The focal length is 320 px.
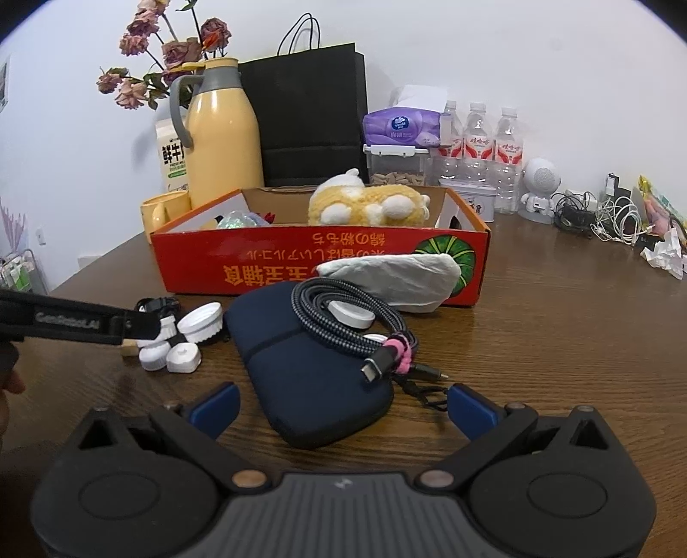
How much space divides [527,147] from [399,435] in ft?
2.150

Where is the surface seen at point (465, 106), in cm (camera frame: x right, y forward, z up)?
(24.6, 52.2, 41.6)

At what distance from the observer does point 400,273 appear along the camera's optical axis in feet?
0.730

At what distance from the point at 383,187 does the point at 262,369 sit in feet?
0.583

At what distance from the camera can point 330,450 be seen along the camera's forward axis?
163 mm

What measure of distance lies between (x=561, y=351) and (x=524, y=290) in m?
0.106

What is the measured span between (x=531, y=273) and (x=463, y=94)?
42.8cm

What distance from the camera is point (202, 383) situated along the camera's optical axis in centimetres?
20.7

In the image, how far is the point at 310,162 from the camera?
557 millimetres

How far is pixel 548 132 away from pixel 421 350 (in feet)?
2.018

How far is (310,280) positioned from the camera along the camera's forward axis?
23.0 cm

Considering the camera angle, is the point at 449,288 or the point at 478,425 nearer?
the point at 478,425

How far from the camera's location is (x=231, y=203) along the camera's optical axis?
44.0 cm

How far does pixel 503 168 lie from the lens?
53.0 centimetres

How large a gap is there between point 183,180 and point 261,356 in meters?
0.561

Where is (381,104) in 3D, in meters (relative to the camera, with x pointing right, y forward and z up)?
(0.075, 0.559, 0.425)

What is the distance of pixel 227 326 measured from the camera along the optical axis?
230 millimetres

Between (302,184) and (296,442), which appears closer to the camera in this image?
(296,442)

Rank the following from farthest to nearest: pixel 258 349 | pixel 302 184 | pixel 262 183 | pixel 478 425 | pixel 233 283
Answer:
pixel 302 184, pixel 262 183, pixel 233 283, pixel 258 349, pixel 478 425

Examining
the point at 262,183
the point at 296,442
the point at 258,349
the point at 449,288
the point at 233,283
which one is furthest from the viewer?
the point at 262,183

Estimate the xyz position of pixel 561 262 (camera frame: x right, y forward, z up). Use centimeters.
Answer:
(30.8, 37.4, 6.7)

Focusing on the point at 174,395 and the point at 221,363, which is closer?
the point at 174,395

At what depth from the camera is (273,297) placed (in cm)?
23.9
